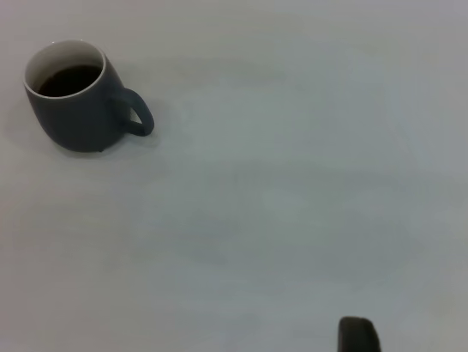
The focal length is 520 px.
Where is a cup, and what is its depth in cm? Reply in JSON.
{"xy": [77, 111], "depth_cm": 51.7}
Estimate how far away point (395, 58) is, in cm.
64.8
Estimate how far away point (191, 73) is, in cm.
63.2
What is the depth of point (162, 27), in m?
0.671
